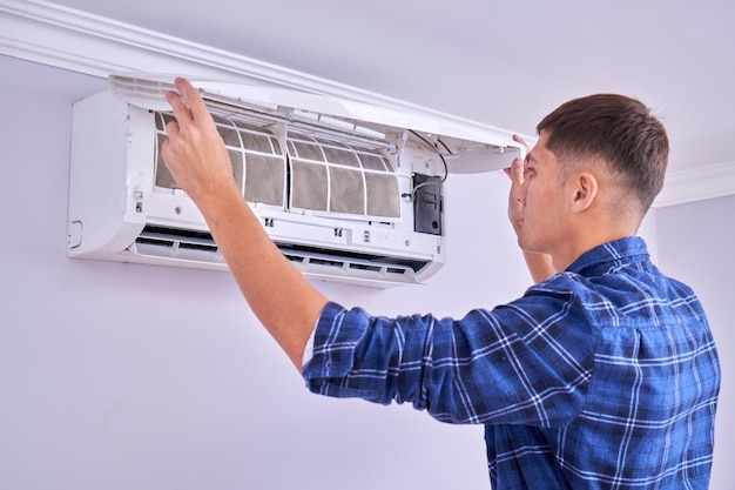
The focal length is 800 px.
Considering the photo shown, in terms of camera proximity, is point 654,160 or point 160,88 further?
point 160,88

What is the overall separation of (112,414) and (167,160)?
2.45 ft

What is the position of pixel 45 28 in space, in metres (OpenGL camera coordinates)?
(-0.60, 0.40, -1.49)

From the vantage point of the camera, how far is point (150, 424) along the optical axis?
1.56 meters

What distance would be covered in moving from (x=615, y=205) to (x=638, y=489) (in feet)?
1.13

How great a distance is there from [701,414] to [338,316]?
1.69ft

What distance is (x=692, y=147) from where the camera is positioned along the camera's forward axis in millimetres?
2502

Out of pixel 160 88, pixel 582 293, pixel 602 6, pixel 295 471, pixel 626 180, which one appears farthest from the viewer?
pixel 295 471

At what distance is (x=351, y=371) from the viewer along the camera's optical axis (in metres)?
0.81

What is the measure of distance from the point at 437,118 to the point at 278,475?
968mm

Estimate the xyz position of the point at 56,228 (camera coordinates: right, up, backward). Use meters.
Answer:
(-0.58, 0.03, -1.50)

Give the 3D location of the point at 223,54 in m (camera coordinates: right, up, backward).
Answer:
(-0.30, 0.40, -1.66)

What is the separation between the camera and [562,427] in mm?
871

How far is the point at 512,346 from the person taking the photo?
2.75 ft

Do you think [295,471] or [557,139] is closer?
[557,139]

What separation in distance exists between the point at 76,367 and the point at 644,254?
1033mm

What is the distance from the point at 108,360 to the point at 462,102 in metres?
1.06

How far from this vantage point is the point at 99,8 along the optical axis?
4.82 feet

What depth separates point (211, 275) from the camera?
1702 mm

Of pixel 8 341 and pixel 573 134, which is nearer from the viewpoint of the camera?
pixel 573 134

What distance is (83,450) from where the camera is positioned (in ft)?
4.84

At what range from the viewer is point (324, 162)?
1570mm

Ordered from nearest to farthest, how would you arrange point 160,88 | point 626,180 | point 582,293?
point 582,293 < point 626,180 < point 160,88
